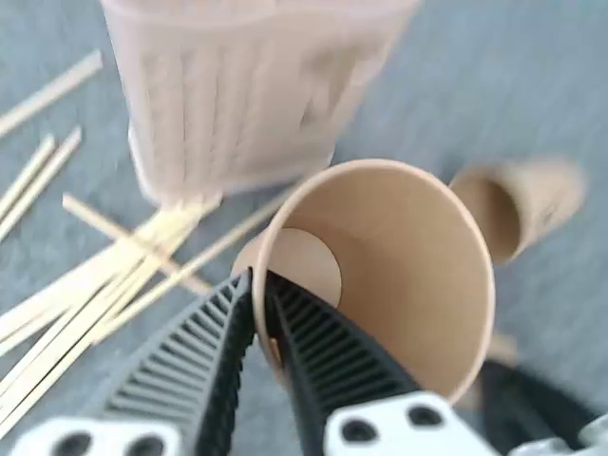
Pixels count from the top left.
Query: How much is the distance from the spot at x=85, y=201 to the spot at x=133, y=185 (m)?
Result: 0.031 m
Query: Tell me the distance from the viewpoint to the spot at x=287, y=341. Give it in m.
Result: 0.103 m
Query: which one closer to camera, the spot at x=366, y=148 or the spot at x=98, y=428?
Result: the spot at x=98, y=428
Query: From where this photo was taken, how far away is the spot at x=133, y=185 (m)?
Result: 0.285 m
Query: Need depth of the spot at x=82, y=16 from the camera. Give it in m.
Result: 0.317 m
